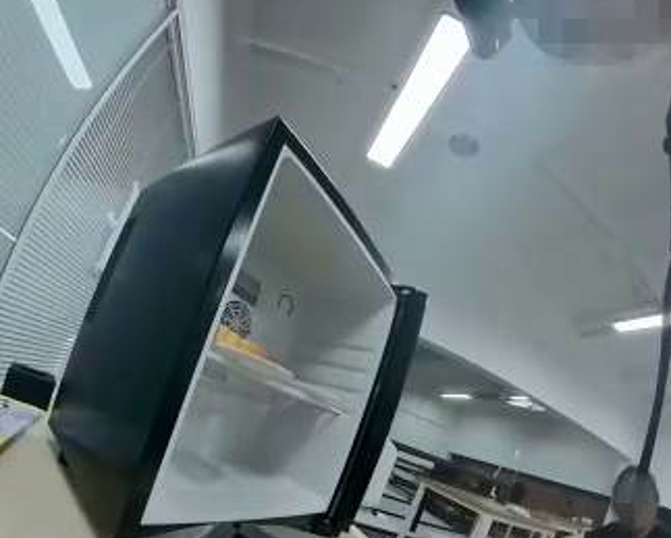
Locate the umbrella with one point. Not found
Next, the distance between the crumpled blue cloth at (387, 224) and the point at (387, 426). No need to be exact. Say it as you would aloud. Not visible
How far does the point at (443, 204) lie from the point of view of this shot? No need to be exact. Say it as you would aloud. Three hundred forty centimetres
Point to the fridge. (233, 358)
